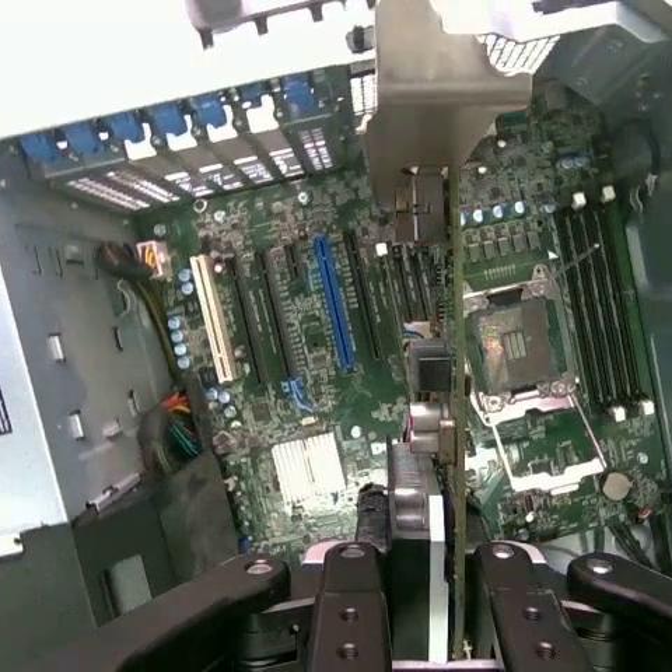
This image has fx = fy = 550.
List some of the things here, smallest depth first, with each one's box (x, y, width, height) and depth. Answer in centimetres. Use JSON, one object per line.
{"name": "colored wire bundle", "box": [162, 392, 40, 66], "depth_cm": 34.8}
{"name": "colored wire bundle", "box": [290, 379, 26, 34], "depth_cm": 37.1}
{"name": "green motherboard", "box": [461, 102, 205, 440], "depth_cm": 37.8}
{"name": "silver heatsink", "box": [272, 433, 74, 71], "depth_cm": 38.0}
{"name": "computer processor", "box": [465, 266, 109, 130], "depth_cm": 38.2}

